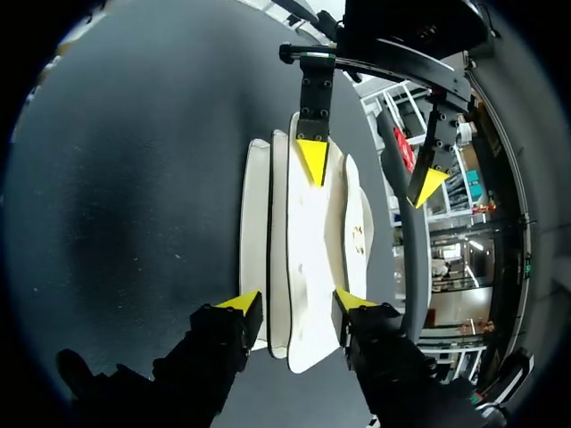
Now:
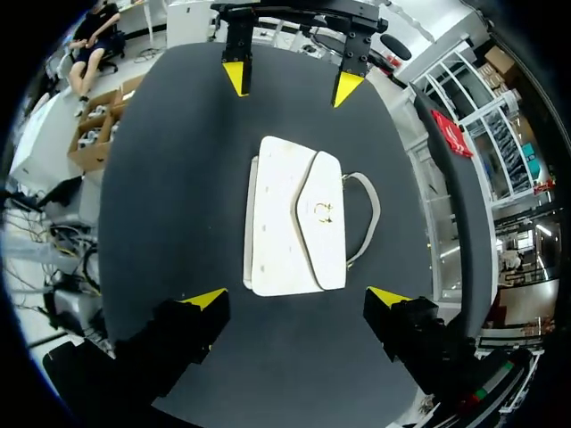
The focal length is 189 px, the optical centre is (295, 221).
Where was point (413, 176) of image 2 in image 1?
[386, 192]
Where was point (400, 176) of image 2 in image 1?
[379, 191]
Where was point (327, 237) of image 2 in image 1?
[361, 271]
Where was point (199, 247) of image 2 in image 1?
[165, 298]
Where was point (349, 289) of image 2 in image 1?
hidden
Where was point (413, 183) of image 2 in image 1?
[386, 199]
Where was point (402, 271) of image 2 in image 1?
[381, 290]
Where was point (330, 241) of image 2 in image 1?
[362, 275]
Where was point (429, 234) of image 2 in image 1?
hidden
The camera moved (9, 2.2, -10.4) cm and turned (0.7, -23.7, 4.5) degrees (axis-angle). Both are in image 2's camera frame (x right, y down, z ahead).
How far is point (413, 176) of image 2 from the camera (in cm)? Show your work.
In image 1: (386, 192)
Lens distortion: too large to triangulate
Depth ≈ 44.7 cm
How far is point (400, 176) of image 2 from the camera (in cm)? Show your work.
In image 1: (379, 191)
Lens distortion: too large to triangulate
Depth ≈ 41.8 cm
